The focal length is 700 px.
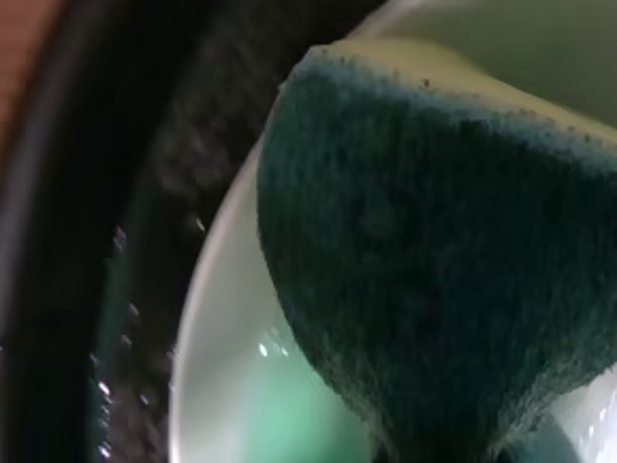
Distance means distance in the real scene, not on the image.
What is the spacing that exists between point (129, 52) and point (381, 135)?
0.076 meters

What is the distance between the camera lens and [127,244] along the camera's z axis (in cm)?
14.2

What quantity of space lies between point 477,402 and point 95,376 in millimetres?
94

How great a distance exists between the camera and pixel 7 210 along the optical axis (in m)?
0.147

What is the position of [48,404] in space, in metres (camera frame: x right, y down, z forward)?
(-0.051, 0.034, 0.149)

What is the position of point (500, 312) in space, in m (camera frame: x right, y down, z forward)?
(0.022, 0.009, 0.076)

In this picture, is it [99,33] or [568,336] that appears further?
[99,33]

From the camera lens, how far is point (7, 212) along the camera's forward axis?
147mm

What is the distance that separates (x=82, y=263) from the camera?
0.145m

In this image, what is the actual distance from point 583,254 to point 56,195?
4.13 inches

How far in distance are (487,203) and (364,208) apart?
0.046ft

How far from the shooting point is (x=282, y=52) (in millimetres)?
131

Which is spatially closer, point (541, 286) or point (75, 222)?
point (541, 286)

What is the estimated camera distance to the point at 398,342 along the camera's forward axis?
0.078 metres

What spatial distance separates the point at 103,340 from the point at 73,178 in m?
0.032

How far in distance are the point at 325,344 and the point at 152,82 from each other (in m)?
0.075

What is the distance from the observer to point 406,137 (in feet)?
0.254

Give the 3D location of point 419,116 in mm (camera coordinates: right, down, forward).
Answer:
(13, -13, 77)

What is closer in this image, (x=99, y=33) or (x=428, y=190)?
(x=428, y=190)

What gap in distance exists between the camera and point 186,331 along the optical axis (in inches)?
5.54

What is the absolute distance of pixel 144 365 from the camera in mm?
145
